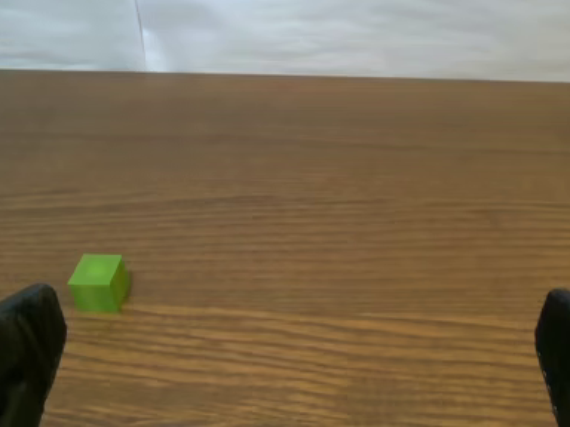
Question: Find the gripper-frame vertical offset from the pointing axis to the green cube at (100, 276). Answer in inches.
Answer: The gripper should go 5.1 inches down.

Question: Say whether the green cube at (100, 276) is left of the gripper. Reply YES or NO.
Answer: YES

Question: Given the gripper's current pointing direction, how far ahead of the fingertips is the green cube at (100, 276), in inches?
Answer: I'd say 6.1 inches.

